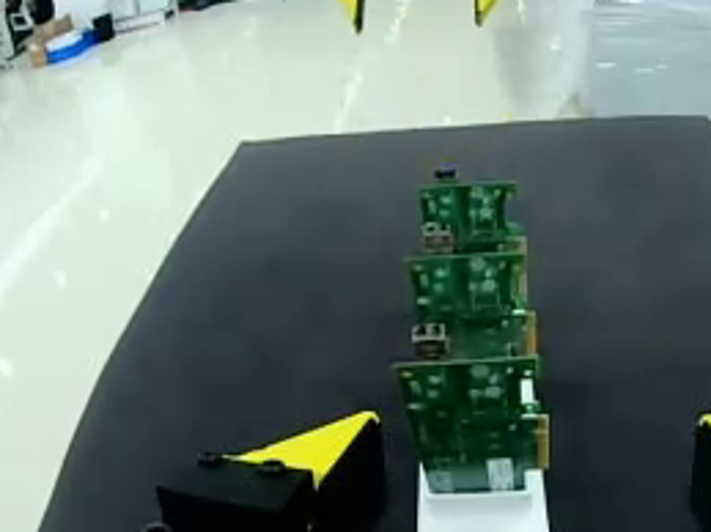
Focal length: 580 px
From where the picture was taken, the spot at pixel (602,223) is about 0.547 m away.
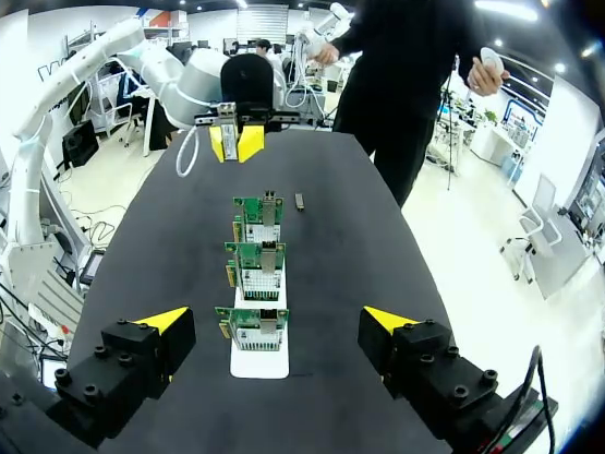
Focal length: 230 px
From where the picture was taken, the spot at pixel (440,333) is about 0.074 m away.
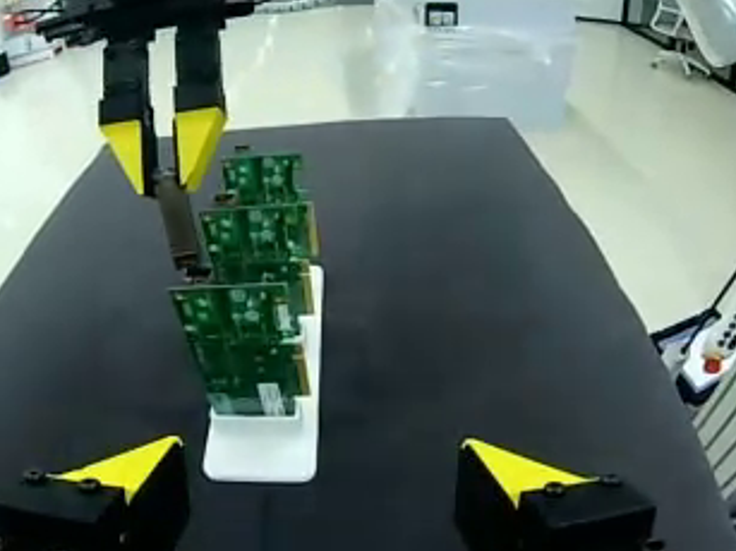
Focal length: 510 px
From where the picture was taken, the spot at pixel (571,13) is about 2.085 m away.
